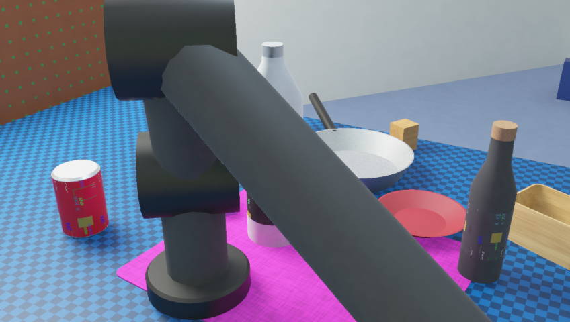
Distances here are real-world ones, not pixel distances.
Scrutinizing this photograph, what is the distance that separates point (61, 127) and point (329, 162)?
1039 mm

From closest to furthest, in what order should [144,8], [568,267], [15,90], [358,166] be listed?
[144,8]
[568,267]
[358,166]
[15,90]

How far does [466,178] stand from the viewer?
1082mm

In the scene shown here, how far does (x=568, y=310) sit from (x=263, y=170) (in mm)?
514

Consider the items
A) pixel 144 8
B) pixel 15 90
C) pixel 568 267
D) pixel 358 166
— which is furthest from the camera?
pixel 15 90

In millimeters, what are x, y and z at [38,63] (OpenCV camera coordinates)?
(-624, -248, 1396)

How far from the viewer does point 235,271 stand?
29.61 inches

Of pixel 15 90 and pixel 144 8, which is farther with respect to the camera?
pixel 15 90

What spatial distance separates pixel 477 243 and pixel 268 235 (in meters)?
0.307

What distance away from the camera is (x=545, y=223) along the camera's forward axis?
827 millimetres

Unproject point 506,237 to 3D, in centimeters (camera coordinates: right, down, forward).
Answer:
(30.5, 10.6, 75.9)

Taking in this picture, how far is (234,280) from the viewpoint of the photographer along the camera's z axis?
0.733 metres

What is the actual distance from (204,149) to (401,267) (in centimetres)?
28.0

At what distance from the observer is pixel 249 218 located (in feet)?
2.853

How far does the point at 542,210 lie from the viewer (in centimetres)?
92.4

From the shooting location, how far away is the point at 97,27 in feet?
5.052

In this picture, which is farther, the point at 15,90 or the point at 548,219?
the point at 15,90

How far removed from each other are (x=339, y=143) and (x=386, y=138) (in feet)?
0.337

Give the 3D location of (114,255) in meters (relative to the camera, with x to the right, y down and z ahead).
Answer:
(-0.262, 0.146, 0.849)

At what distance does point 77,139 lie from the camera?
1.260m

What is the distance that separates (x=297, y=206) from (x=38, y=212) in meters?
0.677

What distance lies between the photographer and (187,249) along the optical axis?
2.298 feet

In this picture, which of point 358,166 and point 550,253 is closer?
point 550,253
